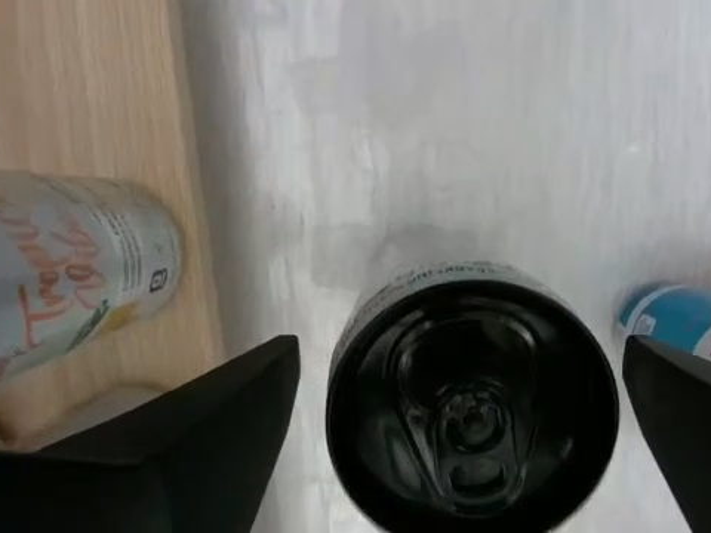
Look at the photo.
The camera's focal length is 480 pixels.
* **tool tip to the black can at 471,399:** 2.7 centimeters
